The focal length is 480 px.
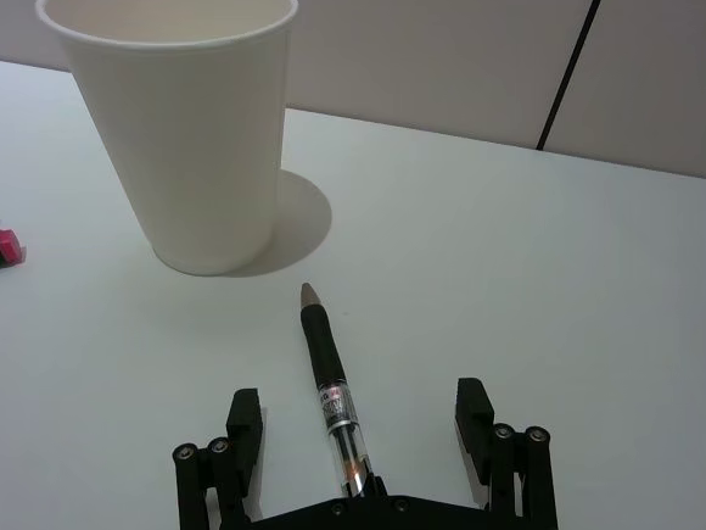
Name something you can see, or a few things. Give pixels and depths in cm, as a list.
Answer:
- holder [199, 113]: 17.1 cm

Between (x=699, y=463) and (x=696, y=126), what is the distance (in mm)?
221

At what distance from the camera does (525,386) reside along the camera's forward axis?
0.207 meters

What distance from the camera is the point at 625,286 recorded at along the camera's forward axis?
25.1 centimetres

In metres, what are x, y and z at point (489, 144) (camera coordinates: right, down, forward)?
(0.098, -0.087, 0.343)

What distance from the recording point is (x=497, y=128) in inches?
13.29

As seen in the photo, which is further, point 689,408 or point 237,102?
point 689,408

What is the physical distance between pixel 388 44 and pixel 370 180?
9.3cm

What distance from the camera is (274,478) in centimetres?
17.6

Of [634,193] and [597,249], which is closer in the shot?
[597,249]

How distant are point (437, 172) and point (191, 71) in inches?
7.49

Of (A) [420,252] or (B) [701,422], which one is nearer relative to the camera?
(B) [701,422]

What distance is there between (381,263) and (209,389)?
4.17 inches

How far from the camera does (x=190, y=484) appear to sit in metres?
0.134

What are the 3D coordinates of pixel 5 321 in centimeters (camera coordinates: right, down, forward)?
(-15.5, 2.5, 21.0)

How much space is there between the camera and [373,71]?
32.7cm

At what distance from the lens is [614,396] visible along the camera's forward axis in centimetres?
20.6

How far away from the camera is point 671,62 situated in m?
0.284
